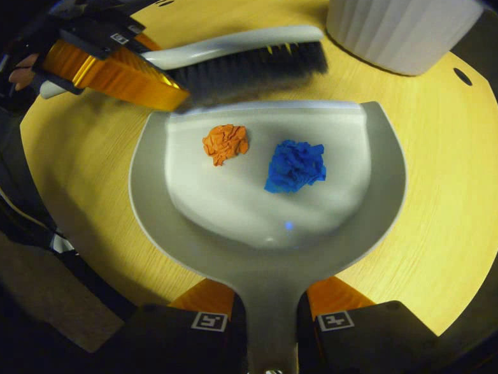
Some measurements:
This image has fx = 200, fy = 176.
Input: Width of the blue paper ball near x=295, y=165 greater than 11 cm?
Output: No
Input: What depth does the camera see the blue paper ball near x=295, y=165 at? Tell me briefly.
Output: Its depth is about 16.3 cm.
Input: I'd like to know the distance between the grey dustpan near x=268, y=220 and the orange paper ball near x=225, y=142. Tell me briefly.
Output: Around 8.5 cm, point to point.
